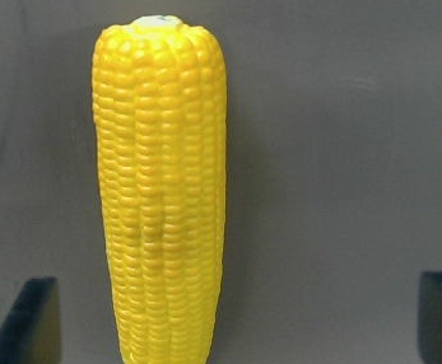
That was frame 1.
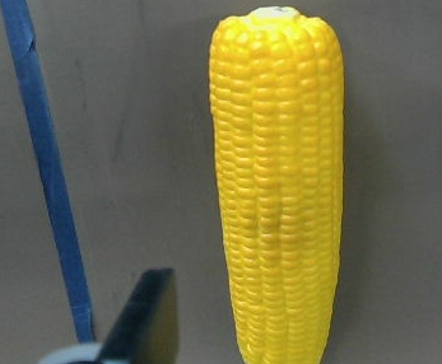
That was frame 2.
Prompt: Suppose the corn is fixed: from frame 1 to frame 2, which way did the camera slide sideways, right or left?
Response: left

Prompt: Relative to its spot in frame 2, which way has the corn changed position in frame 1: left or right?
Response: left

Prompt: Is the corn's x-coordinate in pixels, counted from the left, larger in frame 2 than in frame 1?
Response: yes

